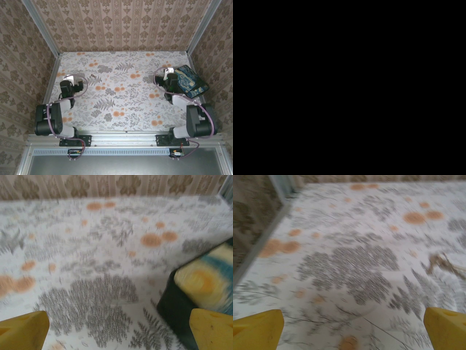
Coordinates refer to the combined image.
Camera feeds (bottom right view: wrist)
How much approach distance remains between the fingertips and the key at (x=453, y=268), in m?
Moving straight along its axis, the tool tip reaches the level of the key at (x=453, y=268) after 0.111m.
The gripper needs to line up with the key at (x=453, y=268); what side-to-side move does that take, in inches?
I need to move sideways to line up with the key at (x=453, y=268), and the move is 5.8in to the right.
